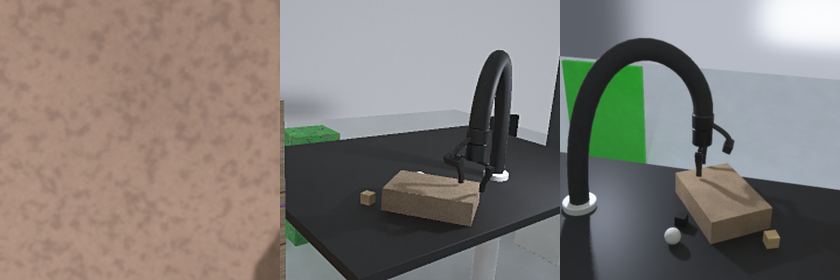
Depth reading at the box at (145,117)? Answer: Approximately 0.087 meters.
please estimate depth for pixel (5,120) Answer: Approximately 0.085 meters.
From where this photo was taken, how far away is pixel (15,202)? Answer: Approximately 0.090 meters.
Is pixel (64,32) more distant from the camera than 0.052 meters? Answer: Yep.
